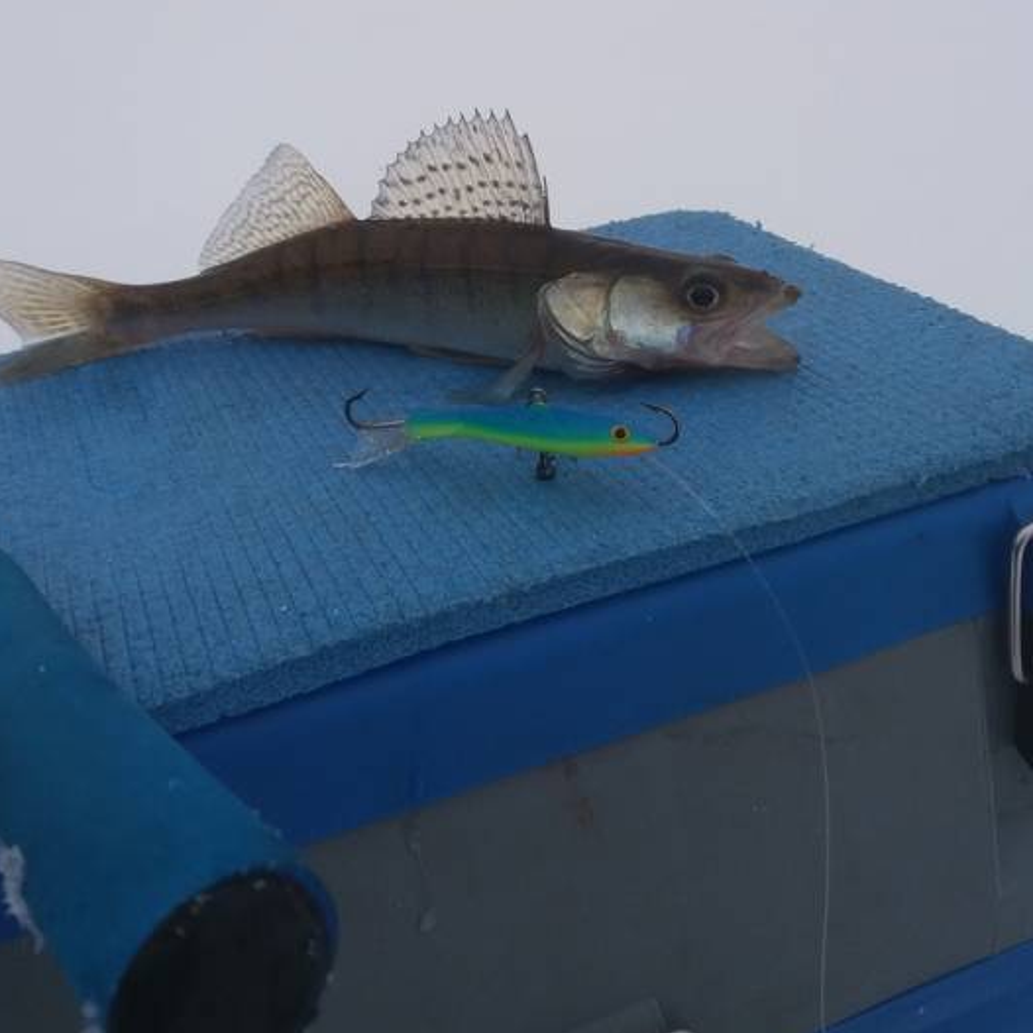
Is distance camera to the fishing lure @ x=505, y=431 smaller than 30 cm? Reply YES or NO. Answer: NO.
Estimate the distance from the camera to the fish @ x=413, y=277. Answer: 65.3 cm.
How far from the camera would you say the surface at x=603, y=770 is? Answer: 53.8 cm.
